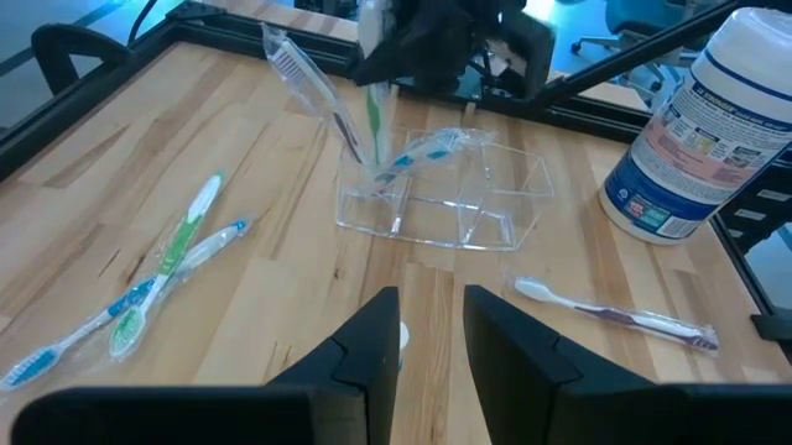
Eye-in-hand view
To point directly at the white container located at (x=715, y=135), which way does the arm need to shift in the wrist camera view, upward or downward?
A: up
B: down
A
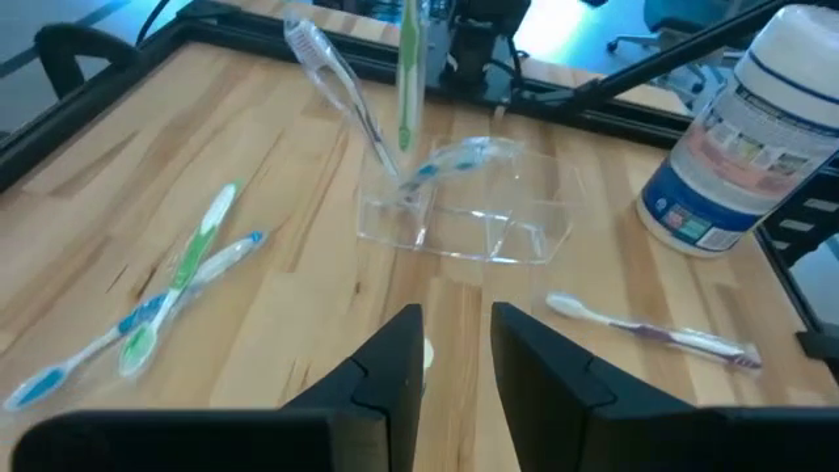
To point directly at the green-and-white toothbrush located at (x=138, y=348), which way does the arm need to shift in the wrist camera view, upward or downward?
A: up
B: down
B
